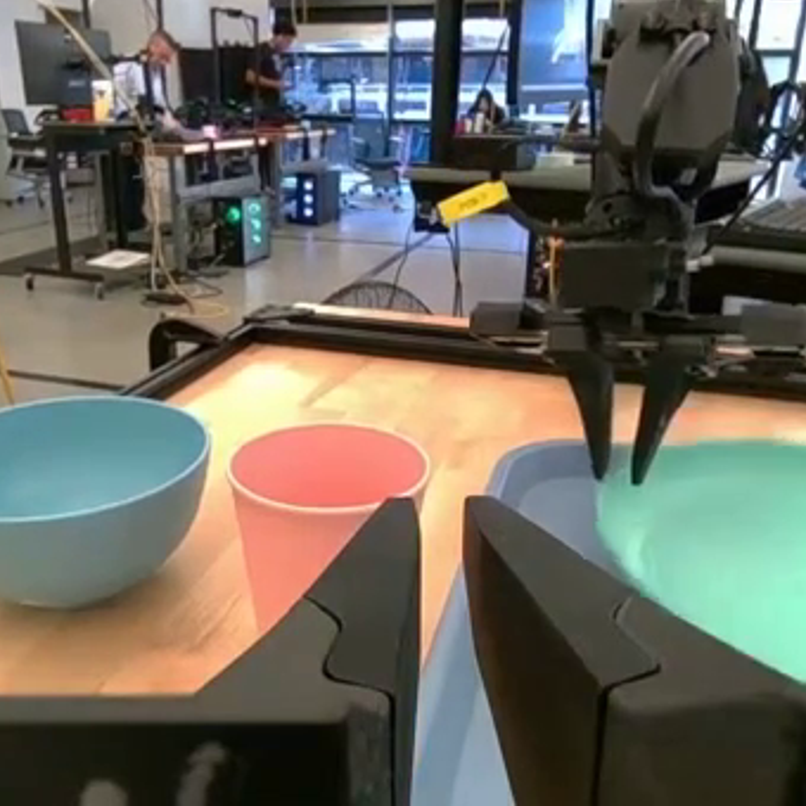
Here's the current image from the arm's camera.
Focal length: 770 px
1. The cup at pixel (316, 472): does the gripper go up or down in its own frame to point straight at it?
down
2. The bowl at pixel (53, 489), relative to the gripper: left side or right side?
left
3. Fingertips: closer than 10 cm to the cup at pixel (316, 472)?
no
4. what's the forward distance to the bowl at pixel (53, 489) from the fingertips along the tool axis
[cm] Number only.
30.5
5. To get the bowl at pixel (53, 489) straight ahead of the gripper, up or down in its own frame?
down
